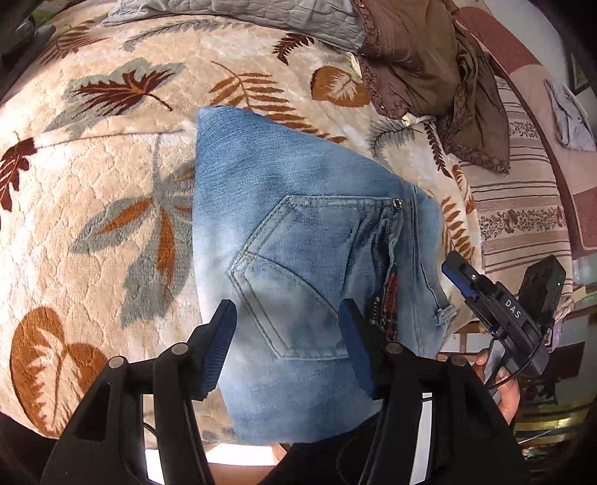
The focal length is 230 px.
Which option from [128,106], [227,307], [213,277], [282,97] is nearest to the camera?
[227,307]

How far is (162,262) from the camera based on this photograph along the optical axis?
14.1cm

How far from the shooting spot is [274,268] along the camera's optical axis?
0.421ft

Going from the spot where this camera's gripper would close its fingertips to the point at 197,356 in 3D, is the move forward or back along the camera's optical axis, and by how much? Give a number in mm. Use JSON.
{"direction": "back", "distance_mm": 59}

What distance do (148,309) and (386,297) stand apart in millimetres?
157

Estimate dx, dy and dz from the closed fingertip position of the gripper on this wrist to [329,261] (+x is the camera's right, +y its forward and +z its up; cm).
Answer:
(2.6, 0.5, 2.4)

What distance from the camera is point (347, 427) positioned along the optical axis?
0.106 m

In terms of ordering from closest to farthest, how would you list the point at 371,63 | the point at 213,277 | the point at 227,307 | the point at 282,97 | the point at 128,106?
1. the point at 227,307
2. the point at 213,277
3. the point at 128,106
4. the point at 282,97
5. the point at 371,63

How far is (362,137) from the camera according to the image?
0.941 ft

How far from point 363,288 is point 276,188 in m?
0.083

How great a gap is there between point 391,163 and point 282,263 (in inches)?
9.75

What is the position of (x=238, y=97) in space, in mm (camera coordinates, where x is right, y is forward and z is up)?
(-52, 211, 161)

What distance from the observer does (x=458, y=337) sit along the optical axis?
83.0cm

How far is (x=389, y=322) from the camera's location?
0.431 ft

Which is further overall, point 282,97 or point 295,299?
point 282,97

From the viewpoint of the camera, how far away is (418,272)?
0.174 metres

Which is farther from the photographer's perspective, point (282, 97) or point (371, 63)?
point (371, 63)

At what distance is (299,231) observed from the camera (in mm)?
136

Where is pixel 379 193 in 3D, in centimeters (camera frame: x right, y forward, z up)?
(7.0, 16.1, 3.9)

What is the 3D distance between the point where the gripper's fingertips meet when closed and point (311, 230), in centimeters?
4.6

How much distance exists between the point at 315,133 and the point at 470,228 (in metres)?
0.400

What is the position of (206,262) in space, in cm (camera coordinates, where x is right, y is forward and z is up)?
(-4.9, 13.4, -1.1)

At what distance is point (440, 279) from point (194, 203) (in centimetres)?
33.4

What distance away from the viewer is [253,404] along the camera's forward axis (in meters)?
0.110

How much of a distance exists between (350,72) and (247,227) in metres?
0.407

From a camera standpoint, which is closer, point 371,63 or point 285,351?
point 285,351

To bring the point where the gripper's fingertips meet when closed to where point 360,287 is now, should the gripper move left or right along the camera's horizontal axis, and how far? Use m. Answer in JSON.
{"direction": "right", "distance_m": 0.046}
